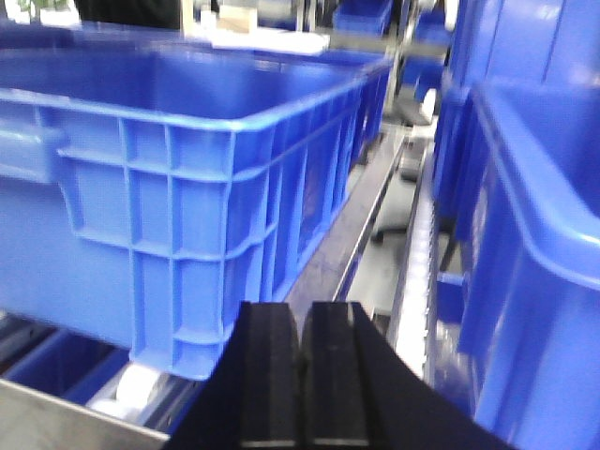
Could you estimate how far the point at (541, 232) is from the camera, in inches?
5.6 inches.

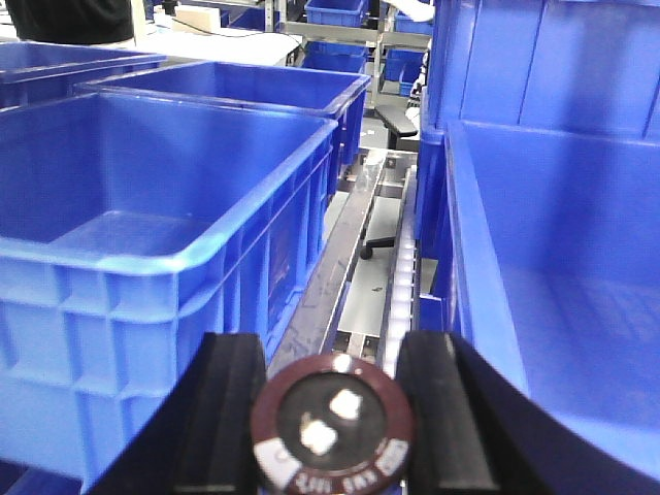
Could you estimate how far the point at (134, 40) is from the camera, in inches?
63.3 inches.

